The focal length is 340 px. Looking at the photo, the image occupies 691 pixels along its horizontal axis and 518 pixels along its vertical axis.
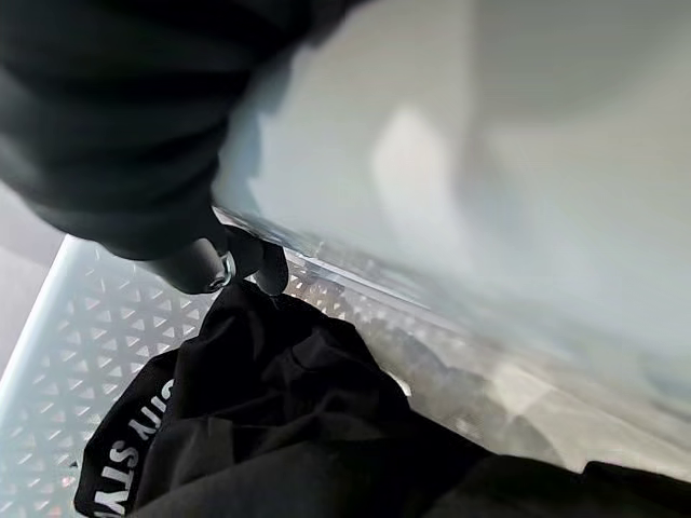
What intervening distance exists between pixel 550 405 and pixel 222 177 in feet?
0.458

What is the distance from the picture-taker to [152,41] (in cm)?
5.0

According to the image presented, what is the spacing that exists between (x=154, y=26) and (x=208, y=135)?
0.025 metres

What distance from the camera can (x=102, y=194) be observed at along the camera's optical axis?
7.4cm

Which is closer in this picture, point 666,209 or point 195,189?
point 666,209

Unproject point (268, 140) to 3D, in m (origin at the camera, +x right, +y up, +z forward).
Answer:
(-0.013, 0.028, 0.070)

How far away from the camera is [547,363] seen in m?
0.105

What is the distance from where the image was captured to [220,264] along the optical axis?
11.5 centimetres

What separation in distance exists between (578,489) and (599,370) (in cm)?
3.4

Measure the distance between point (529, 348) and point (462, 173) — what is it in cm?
8.8

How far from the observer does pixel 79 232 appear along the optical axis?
0.088m

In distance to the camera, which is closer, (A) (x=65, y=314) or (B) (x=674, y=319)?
(B) (x=674, y=319)

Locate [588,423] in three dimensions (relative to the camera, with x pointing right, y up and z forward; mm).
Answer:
(93, -53, 122)

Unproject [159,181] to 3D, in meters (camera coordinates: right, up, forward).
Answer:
(-0.037, 0.020, 0.074)

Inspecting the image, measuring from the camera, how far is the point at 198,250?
0.103m

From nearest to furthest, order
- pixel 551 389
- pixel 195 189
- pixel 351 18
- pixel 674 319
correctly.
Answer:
pixel 351 18
pixel 674 319
pixel 195 189
pixel 551 389

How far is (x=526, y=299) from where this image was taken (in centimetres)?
6.6

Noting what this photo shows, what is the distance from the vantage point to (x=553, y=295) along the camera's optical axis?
0.200 feet

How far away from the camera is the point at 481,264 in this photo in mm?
62

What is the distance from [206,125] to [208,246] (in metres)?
0.045

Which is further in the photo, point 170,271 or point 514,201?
point 170,271

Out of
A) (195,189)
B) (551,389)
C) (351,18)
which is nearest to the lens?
(351,18)
